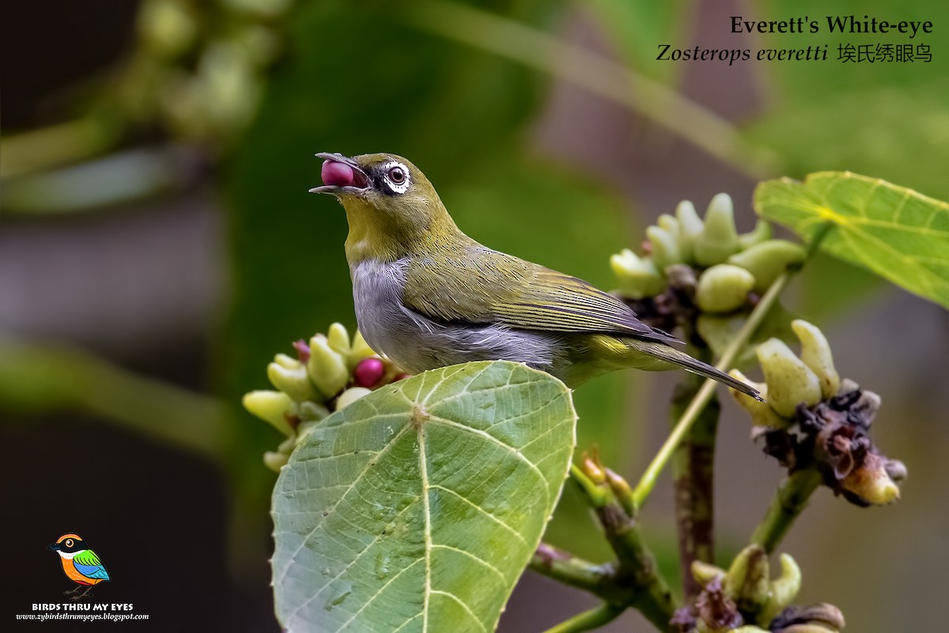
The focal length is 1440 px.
Q1. How far away does the bird at x=476, y=289 sit from the point where this was shot, in millimetres?
A1. roughly 300 millimetres

Q2. I want to know how far the flower cluster at x=705, y=260 is from the camera. (in millimetres)
A2. roughly 305 millimetres

Q3. How long would a straight line from the twig at x=711, y=384 to the spot at x=287, y=206 be, in millimetres?
A3. roughly 146 millimetres

Q4. the camera and the twig at x=711, y=384 less than 200 millimetres apart?
A4. nope

Q5. Depth to the spot at x=287, y=206, please. (in millimetres)
A5. roughly 393 millimetres

Q6. Looking at this photo, what's the depth of the spot at x=400, y=208, in millimetres?
A6. roughly 299 millimetres

